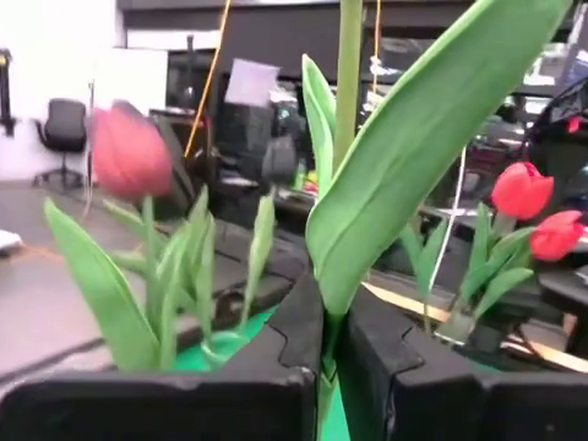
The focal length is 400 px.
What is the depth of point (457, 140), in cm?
7.7
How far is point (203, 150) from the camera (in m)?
2.461
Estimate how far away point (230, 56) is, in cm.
391.3
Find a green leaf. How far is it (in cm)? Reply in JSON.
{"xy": [451, 91], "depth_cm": 7.3}
